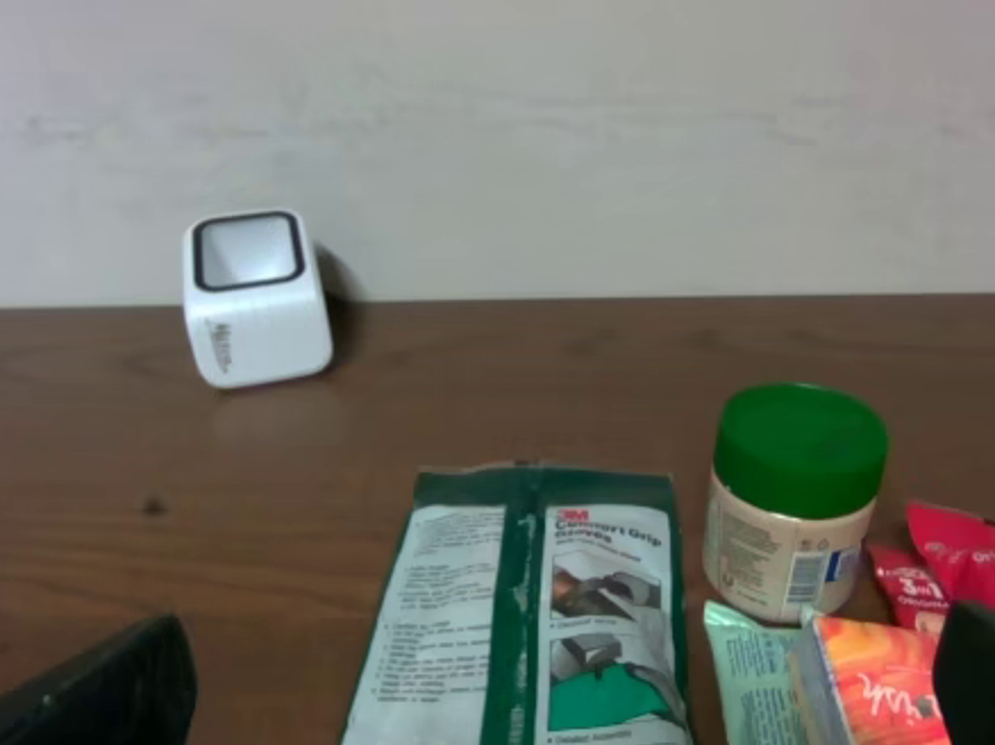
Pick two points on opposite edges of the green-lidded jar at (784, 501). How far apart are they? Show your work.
Physical span ~ 6.0 cm
Edges: (712, 488), (868, 517)
Apparent span = sqrt((868 - 712)**2 + (517 - 488)**2) = 159 px
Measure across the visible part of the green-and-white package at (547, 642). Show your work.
Physical span ~ 12.7 cm
Edges: (371, 642), (682, 642)
Apparent span = 682 - 371 = 311 px
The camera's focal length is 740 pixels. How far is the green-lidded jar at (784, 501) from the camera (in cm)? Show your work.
Depth = focal length * physical span / apparent span = 740 * 6.0 / 159 = 27.9 cm
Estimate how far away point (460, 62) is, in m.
0.529
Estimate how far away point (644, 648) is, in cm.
28.1
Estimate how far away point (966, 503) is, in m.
0.382
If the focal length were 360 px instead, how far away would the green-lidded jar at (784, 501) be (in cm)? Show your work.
Depth = focal length * physical span / apparent span = 360 * 6.0 / 159 = 13.6 cm
